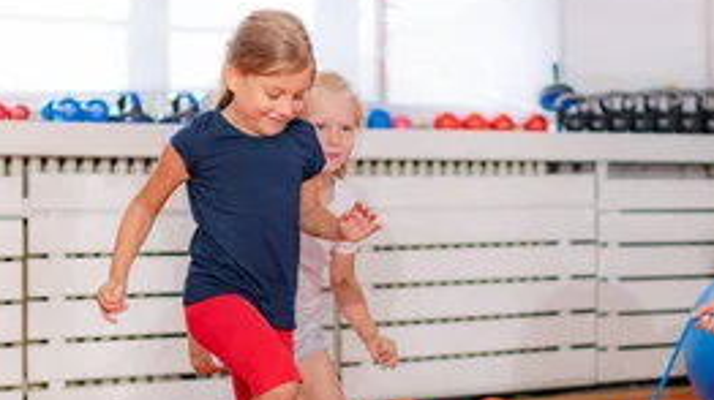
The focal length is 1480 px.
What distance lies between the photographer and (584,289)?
5611 mm

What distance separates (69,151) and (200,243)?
7.04 ft

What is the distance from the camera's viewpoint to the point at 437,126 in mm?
5427

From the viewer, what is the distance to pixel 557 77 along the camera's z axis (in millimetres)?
6170

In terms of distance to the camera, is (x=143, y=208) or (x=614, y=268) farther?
(x=614, y=268)

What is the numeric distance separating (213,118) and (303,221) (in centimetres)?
27

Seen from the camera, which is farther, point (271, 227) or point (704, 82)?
point (704, 82)

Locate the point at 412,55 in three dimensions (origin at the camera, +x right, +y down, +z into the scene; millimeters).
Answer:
(225, -578, 5938)

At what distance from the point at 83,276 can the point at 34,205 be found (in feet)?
0.89

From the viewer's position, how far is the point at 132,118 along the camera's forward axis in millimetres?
4911

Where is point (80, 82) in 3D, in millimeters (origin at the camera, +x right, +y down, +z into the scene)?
(-979, -416, 5359)

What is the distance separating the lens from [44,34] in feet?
17.4

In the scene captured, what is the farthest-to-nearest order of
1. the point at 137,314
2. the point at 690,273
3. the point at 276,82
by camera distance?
the point at 690,273 > the point at 137,314 > the point at 276,82

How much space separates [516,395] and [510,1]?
169cm

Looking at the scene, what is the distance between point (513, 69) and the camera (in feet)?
20.2

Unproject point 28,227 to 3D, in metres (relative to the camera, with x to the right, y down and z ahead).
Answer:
(-1.02, 0.09, 4.70)

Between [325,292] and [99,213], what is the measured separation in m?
1.76

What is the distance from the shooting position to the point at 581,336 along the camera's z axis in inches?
220

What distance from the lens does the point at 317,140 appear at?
2.72 m

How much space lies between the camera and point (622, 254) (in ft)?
18.6

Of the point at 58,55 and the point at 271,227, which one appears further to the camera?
the point at 58,55

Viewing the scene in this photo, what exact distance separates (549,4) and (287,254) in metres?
3.83

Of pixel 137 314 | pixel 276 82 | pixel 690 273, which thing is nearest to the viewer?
pixel 276 82
